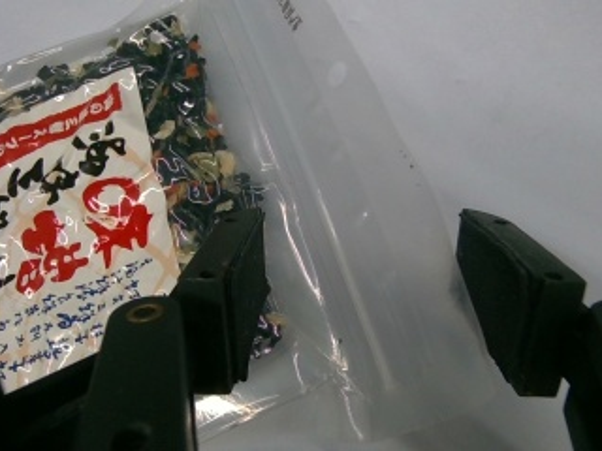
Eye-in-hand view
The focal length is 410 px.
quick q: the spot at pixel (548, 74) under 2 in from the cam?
No
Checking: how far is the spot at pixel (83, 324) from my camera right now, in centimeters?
13 cm
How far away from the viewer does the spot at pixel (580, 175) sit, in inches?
5 in
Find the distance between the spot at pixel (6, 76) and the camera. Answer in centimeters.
17 cm
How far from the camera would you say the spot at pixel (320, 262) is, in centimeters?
13 cm
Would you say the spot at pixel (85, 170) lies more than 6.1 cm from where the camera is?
Yes
